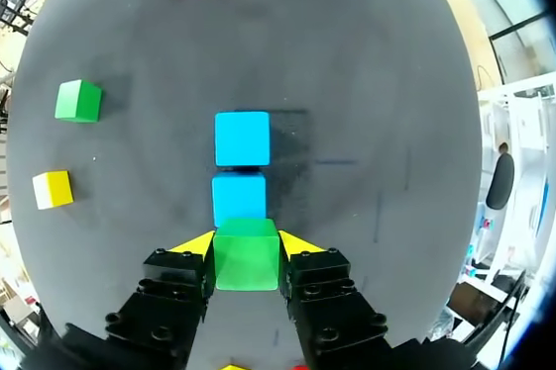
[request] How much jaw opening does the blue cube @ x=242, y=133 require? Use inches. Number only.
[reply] 1.2
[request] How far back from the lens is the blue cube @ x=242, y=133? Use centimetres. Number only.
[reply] 11.4
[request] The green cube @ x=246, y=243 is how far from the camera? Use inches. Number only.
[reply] 3.4
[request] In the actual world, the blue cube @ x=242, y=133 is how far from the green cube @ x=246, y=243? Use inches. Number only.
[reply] 2.3
